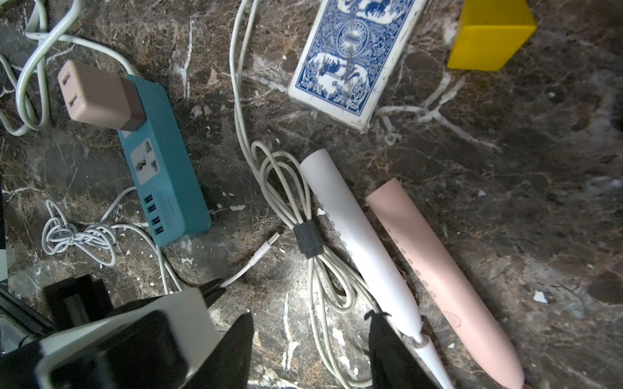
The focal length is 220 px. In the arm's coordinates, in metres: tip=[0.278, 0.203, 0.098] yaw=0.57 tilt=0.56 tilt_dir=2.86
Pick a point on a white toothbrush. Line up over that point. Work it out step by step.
White toothbrush: pixel (357, 236)
Spot straight below the gripper: (351, 262)
Error right in the picture ≈ 0.008 m
Error up in the picture ≈ 0.024 m
Picture right, in the arm's axes = (cos(yaw), sin(yaw)) = (cos(0.57), sin(0.57)) = (0.842, 0.540)
Picture up, in the arm's axes = (-sin(yaw), cos(yaw)) = (-0.540, 0.842)
Move = error right × picture right + error up × picture up = 0.008 × (0.842, 0.540) + 0.024 × (-0.540, 0.842) = (-0.006, 0.025) m
Goal = tip + move = (0.278, 0.203) + (-0.006, 0.025) = (0.272, 0.228) m
Length of the move = √((-0.006)² + 0.025²) = 0.026 m
Already lined up (within 0.02 m)? 0.026 ≥ 0.02, so no
